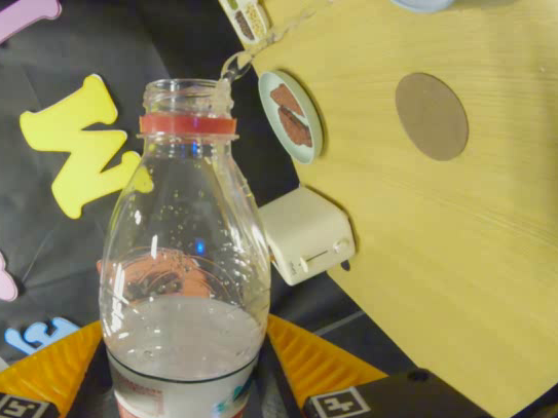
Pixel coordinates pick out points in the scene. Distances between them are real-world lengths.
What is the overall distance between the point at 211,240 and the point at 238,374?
2.22 inches

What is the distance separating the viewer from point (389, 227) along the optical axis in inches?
21.79

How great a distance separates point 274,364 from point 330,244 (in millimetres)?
531

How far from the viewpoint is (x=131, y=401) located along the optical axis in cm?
9.5

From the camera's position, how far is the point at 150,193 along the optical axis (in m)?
0.089

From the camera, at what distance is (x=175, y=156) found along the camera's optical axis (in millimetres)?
91

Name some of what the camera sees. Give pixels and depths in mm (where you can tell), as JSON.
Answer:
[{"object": "wooden table", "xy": [497, 255]}, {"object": "small divided dish", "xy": [244, 6], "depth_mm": 538}, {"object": "small white toaster-like box", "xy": [307, 234], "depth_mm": 610}, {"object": "clear plastic bottle", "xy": [184, 255]}, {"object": "round brown coaster", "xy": [432, 116], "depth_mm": 312}]

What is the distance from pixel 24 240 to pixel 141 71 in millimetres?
694

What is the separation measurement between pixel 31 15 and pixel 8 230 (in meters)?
0.761

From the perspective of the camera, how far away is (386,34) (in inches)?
11.45

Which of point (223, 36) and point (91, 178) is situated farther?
point (91, 178)

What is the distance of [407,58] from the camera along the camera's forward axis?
289 millimetres

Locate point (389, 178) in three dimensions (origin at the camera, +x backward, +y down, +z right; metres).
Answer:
(-0.474, -0.047, 0.165)

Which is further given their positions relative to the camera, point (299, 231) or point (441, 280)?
point (299, 231)

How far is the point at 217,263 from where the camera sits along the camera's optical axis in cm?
9.2

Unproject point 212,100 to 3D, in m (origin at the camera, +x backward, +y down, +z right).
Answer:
(-0.091, -0.036, -0.018)

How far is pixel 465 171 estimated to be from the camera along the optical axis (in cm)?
30.4

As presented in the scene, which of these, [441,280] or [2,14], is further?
[2,14]
